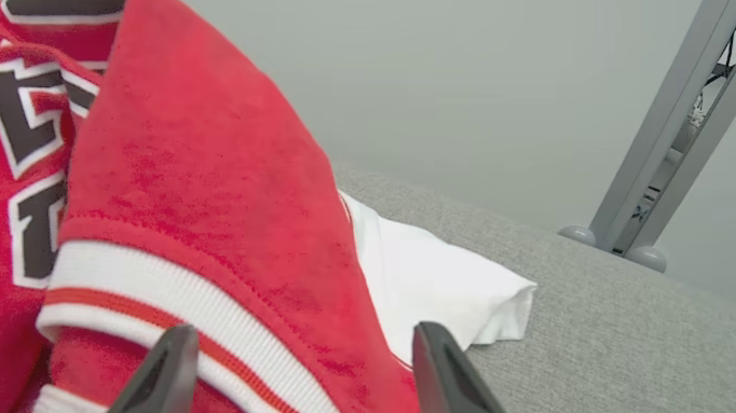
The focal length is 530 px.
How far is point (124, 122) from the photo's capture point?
11.3cm

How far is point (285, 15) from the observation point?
2.071 feet

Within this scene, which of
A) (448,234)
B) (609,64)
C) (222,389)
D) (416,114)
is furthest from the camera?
(416,114)

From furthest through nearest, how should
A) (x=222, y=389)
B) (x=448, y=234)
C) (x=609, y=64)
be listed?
(x=609, y=64) > (x=448, y=234) > (x=222, y=389)

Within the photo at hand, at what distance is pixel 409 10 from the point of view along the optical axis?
57.3cm

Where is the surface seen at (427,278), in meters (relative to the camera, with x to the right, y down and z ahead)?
(0.023, 0.029, 0.215)

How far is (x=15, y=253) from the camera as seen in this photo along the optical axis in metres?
0.112

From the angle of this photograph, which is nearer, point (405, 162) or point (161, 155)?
point (161, 155)

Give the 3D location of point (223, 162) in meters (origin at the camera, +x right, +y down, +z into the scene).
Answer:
(-0.033, -0.010, 0.118)

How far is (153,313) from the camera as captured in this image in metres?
0.103

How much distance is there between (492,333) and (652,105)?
1.310ft

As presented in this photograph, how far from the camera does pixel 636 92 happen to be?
52.9cm

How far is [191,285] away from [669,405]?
7.77 inches

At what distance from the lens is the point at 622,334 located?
251 millimetres

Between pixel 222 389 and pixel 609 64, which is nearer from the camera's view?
pixel 222 389

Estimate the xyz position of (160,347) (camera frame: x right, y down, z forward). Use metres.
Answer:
(-0.037, 0.025, 0.088)

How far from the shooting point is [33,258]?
113 mm

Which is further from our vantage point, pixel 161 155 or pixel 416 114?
pixel 416 114

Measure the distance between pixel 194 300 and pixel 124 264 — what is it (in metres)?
0.016

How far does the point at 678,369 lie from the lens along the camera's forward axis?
9.34 inches

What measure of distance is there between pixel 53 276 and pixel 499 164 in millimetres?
547

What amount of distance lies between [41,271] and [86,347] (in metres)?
0.024
